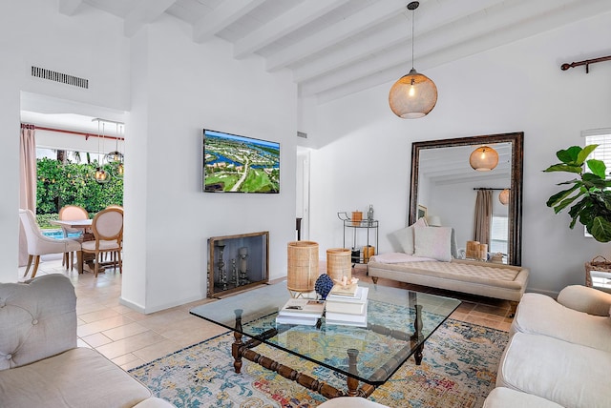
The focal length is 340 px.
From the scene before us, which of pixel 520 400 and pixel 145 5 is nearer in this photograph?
pixel 520 400

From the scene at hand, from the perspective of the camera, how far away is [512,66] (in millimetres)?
4453

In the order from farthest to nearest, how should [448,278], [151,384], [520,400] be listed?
1. [448,278]
2. [151,384]
3. [520,400]

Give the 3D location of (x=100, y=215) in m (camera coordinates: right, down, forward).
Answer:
(-2.98, 0.17, 4.93)

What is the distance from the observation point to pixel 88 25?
10.9ft

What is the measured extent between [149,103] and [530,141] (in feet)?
14.9

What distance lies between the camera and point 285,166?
198 inches

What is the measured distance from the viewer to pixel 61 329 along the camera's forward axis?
5.50 ft

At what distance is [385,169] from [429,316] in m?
3.61

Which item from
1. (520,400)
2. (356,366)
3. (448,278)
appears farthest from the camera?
(448,278)

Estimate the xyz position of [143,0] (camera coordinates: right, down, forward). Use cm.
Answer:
(-151, -191, 317)

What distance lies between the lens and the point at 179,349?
8.72ft

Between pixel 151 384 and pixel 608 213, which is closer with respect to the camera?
pixel 151 384

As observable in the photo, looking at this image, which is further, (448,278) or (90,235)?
(90,235)

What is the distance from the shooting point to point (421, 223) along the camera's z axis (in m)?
4.97

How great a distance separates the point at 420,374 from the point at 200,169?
3.02m

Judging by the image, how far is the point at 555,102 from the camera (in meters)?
4.17

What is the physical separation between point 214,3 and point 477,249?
434 centimetres

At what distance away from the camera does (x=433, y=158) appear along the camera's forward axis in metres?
5.05

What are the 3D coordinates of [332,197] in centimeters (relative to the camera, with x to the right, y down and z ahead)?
(50, -11, 623)

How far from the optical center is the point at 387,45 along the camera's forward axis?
13.6 feet

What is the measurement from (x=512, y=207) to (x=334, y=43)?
9.98 ft

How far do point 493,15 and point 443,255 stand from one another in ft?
9.69
